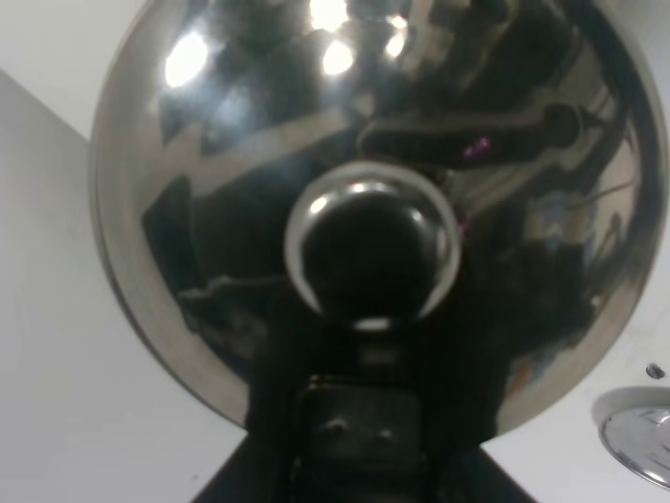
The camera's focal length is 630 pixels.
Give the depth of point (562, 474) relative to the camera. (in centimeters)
Estimated at 39.8 centimeters.
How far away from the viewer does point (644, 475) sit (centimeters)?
Depth: 35.6 centimeters.
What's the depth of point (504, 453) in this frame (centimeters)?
The depth is 41.5 centimeters.
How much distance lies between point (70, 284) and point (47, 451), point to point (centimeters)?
Around 11.5 centimeters, point to point.
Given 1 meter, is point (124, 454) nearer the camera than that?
yes
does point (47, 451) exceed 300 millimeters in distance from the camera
yes
